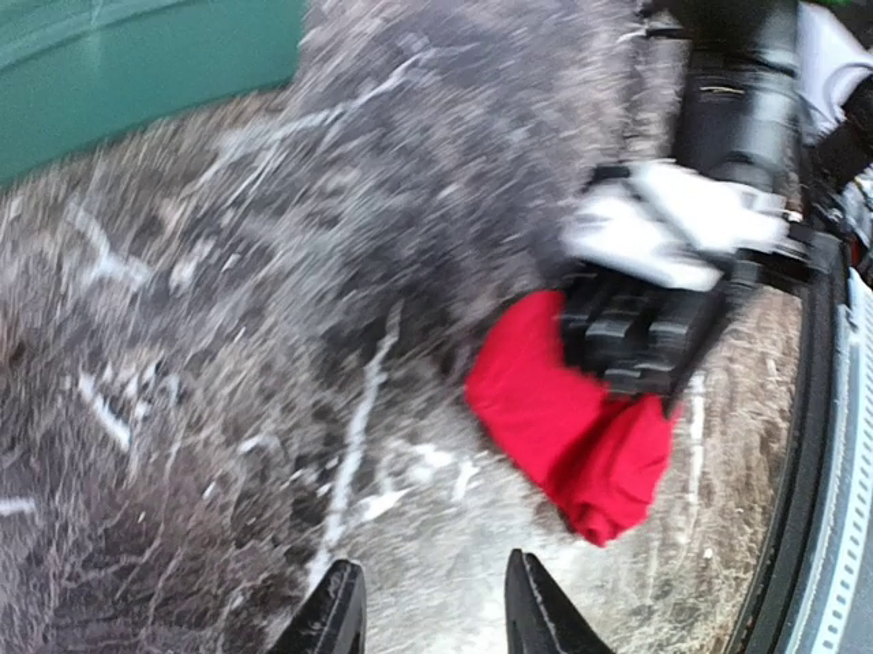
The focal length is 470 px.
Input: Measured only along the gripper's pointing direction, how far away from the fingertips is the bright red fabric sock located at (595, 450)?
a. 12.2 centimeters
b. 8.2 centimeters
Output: b.
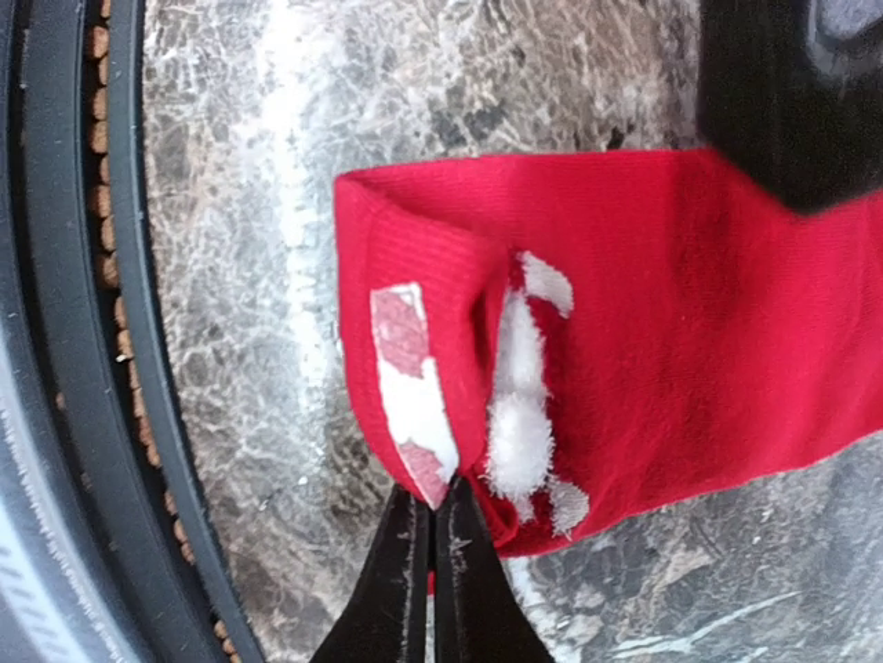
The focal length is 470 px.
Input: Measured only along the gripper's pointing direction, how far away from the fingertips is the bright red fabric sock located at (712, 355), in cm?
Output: 2.0 centimeters
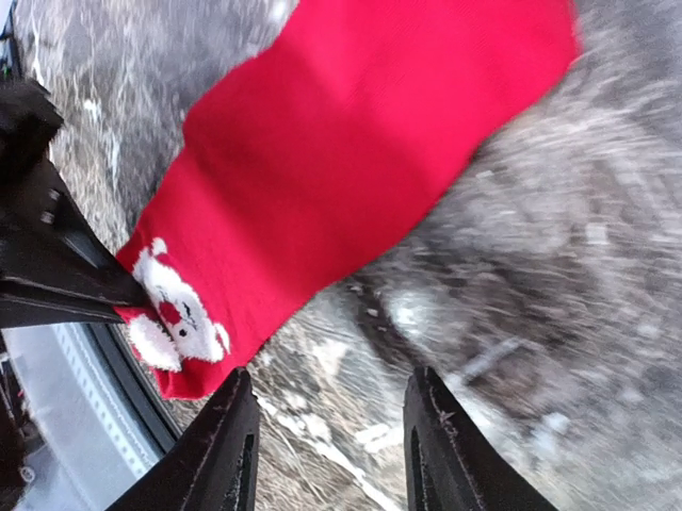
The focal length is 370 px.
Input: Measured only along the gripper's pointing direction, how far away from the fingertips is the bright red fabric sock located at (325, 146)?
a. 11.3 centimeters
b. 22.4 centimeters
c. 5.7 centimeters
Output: c.
